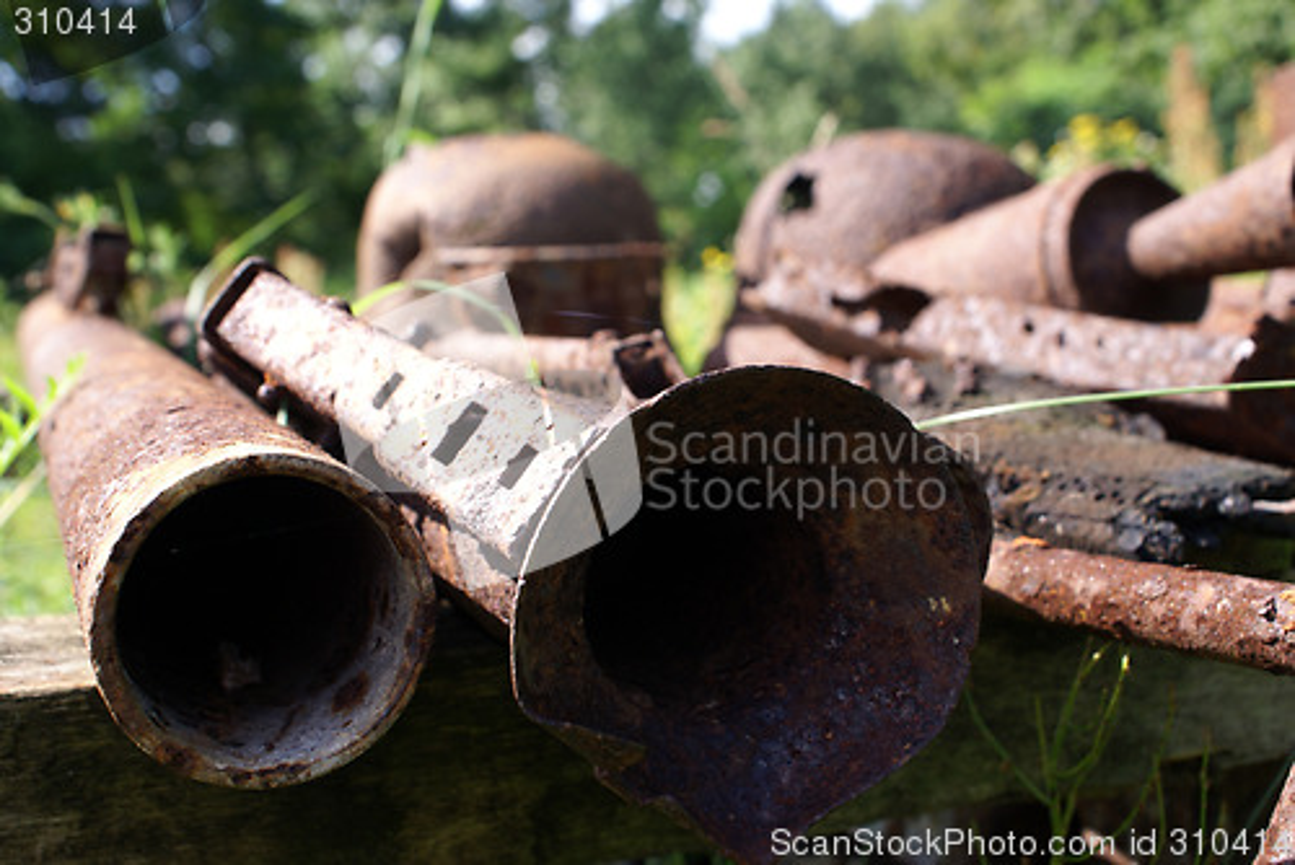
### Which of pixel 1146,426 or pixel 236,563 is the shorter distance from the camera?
pixel 236,563

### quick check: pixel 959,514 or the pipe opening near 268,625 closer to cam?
pixel 959,514

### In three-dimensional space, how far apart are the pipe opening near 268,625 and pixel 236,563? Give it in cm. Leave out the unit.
4.3

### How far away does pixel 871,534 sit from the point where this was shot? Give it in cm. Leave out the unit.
44.8

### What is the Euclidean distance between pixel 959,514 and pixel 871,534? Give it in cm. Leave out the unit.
2.4

